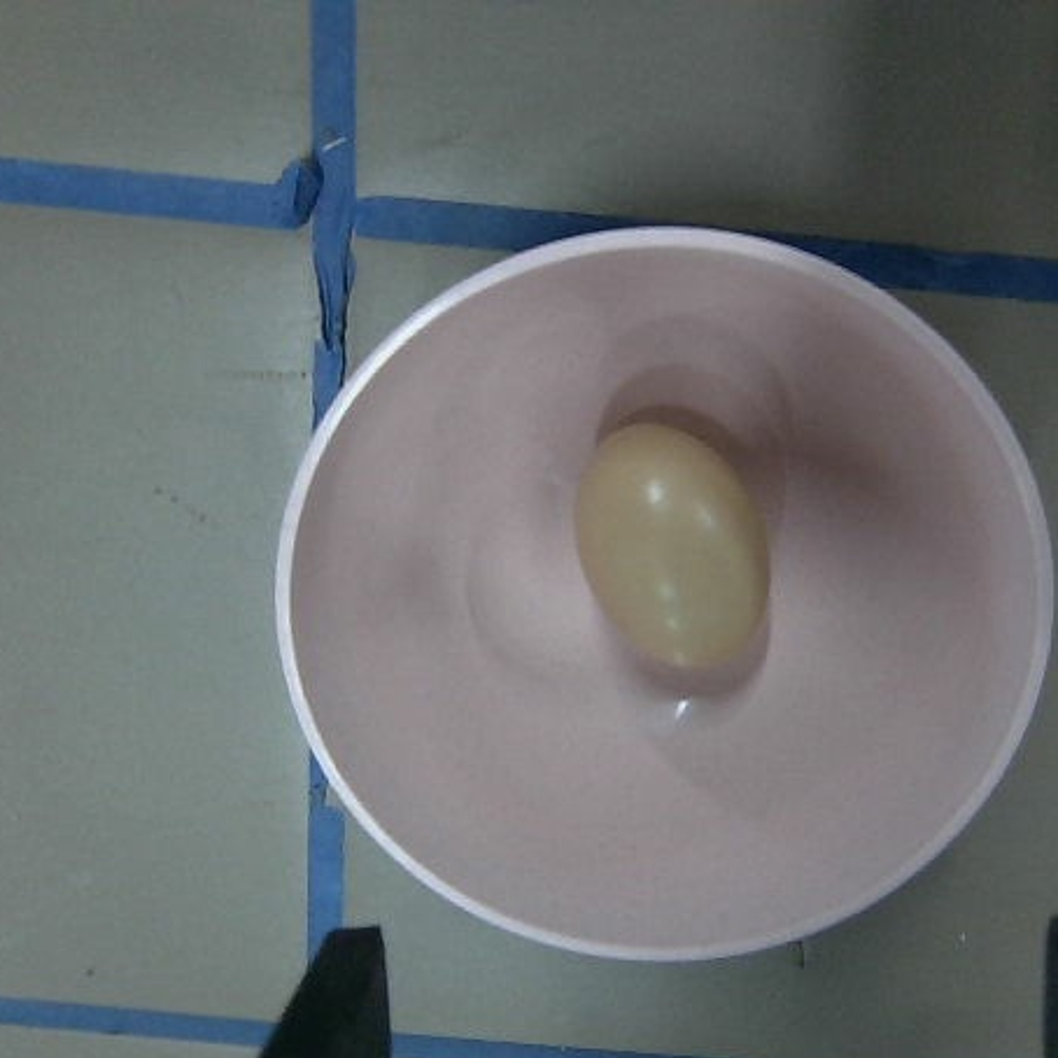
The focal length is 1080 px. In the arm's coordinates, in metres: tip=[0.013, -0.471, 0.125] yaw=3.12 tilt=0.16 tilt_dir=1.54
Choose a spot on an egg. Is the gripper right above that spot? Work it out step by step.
Egg: pixel (672, 534)
Spot straight below the gripper: (677, 679)
Offset right in the picture ≈ -0.002 m
Offset up in the picture ≈ 0.040 m
Picture right, in the arm's axes = (cos(yaw), sin(yaw)) = (cos(3.12), sin(3.12)) = (-1.000, 0.022)
Picture up, in the arm's axes = (-sin(yaw), cos(yaw)) = (-0.022, -1.000)
Move = offset right · picture right + offset up · picture up = -0.002 · (-1.000, 0.022) + 0.040 · (-0.022, -1.000) = (0.001, -0.040) m
Goal = tip + move = (0.013, -0.471) + (0.001, -0.040) = (0.014, -0.511) m
Distance to move = √(0.001² + (-0.040)²) = 0.040 m
Lined up (within 0.02 m)? 0.040 ≥ 0.02, so no
